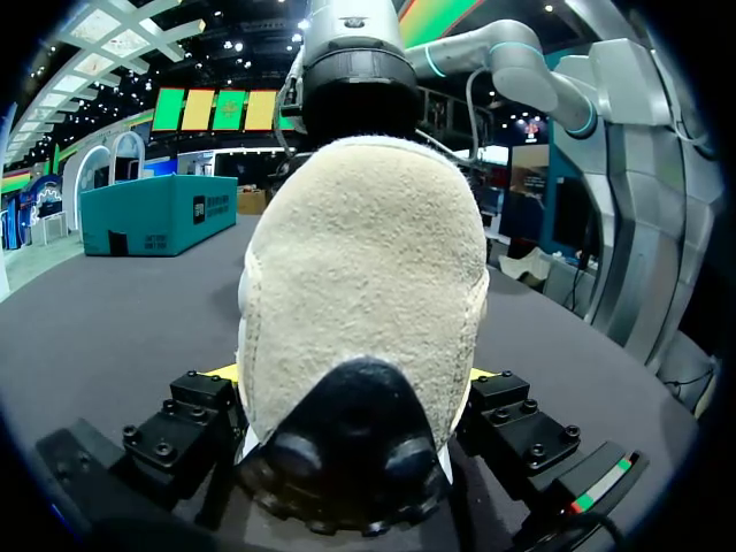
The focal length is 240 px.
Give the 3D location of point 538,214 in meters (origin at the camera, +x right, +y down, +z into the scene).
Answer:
(2.589, -0.885, 2.762)

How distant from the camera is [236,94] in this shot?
3573 mm

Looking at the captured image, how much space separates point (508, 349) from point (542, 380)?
4.7 cm

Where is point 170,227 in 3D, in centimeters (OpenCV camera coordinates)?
(-31.5, -8.0, 30.9)

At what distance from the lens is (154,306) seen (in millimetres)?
180

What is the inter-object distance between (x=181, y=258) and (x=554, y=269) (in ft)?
4.421

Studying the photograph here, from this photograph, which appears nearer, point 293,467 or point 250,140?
point 293,467

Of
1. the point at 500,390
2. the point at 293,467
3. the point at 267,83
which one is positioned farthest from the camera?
the point at 267,83

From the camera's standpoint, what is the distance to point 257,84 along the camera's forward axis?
3.592m

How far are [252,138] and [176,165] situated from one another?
187.5cm

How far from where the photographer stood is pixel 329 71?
0.088 metres

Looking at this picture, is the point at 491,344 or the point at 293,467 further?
the point at 491,344

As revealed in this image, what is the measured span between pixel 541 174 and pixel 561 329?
12.447 ft

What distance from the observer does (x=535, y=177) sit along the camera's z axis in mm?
2773

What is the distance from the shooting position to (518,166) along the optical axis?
10.092 feet

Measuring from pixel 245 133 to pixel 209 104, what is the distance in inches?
51.03

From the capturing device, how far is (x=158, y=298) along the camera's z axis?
0.196 metres

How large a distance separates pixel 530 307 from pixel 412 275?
31.0 cm

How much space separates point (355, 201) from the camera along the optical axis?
54 millimetres

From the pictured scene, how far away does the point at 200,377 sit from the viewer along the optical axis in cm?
6.6

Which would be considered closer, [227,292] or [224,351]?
[224,351]

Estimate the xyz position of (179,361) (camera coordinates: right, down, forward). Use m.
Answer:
(-0.125, 0.060, 0.127)

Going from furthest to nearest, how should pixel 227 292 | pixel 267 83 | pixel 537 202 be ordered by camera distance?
pixel 267 83 → pixel 537 202 → pixel 227 292
